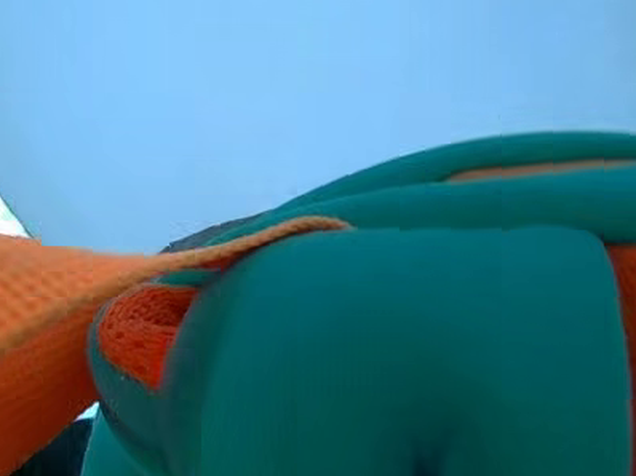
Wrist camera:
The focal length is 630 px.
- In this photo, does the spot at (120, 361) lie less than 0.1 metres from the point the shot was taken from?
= yes
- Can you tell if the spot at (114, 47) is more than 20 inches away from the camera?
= yes
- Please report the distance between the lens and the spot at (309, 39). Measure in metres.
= 0.635
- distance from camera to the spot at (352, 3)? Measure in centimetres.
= 60.5
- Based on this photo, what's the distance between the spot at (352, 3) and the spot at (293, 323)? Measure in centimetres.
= 58.9
